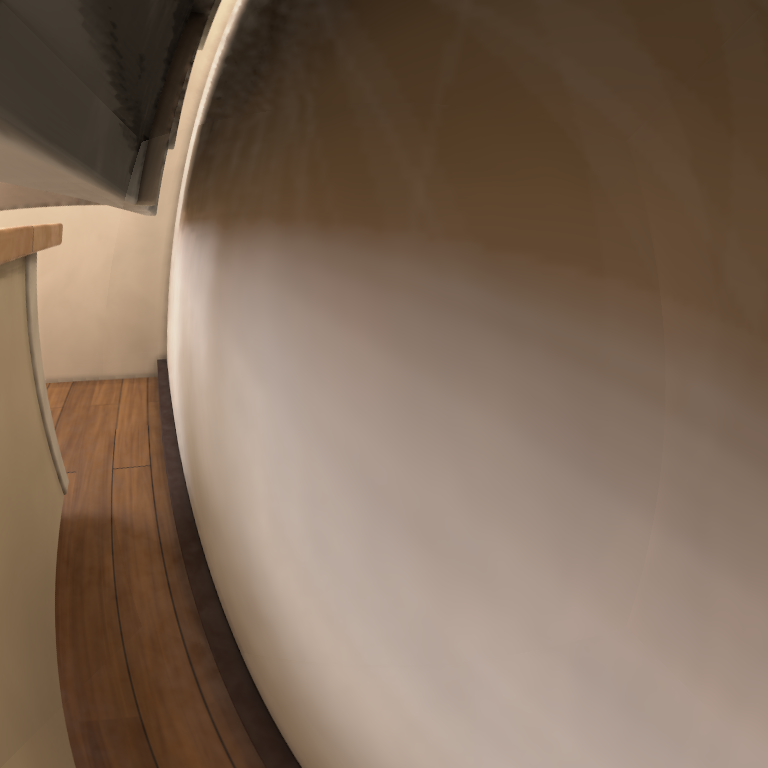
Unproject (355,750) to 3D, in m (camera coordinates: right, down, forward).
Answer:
(-0.015, 0.197, 0.120)

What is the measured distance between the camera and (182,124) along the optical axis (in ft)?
3.472

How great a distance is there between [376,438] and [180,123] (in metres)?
1.698

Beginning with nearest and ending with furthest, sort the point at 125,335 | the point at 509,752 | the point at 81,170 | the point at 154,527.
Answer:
the point at 509,752 < the point at 81,170 < the point at 154,527 < the point at 125,335

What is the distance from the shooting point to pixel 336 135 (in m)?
0.095

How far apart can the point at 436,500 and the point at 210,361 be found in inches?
10.86

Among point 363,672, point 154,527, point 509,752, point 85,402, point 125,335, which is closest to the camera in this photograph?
point 509,752

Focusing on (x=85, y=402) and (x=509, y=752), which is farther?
(x=85, y=402)

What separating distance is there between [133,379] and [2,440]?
1206mm

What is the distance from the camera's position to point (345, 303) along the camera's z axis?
93mm

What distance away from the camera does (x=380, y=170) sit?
0.255ft

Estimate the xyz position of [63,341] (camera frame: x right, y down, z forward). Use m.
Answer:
(-1.421, -0.188, 1.132)

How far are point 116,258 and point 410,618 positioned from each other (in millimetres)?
1677

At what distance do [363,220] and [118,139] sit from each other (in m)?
0.145

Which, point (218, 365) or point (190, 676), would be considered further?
point (190, 676)

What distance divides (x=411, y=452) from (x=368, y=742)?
0.506 feet

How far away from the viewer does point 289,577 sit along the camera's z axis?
0.153 m

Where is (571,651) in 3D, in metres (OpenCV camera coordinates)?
(0.031, 0.045, 0.042)

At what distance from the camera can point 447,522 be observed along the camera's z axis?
0.066 m

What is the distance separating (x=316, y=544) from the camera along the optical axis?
12.0 centimetres

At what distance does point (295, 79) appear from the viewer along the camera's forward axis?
128 millimetres

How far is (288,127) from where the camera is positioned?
131 mm
